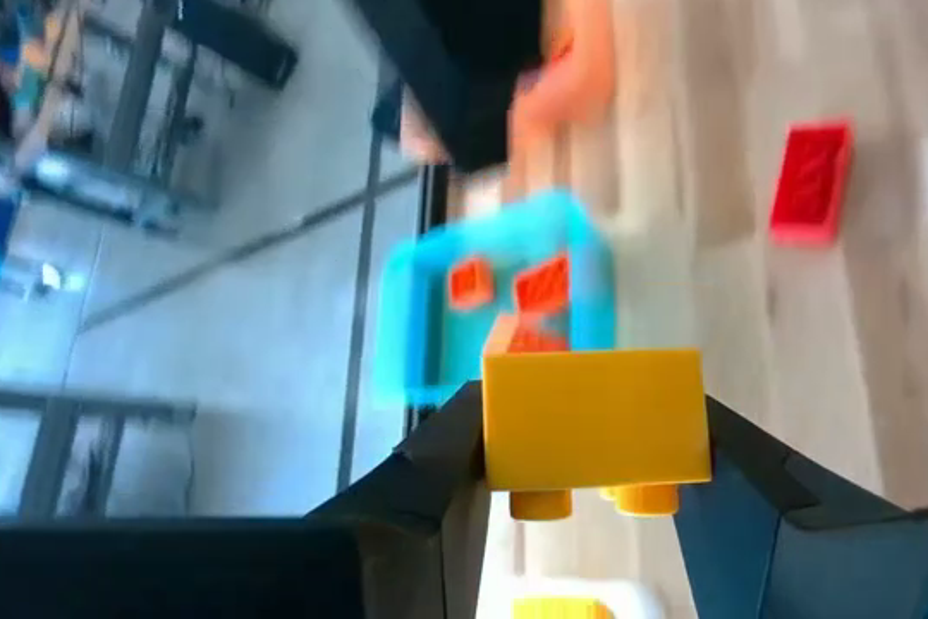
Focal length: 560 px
- Grasp planning: width of the yellow brick at (595, 415)?
- approx. 1.8 centimetres
- Ranking the orange block at (473, 274) and the yellow brick at (595, 415) by distance from the camera, which comes out farther?
- the orange block
- So how long's the yellow brick at (595, 415)?
- approx. 3.0 centimetres
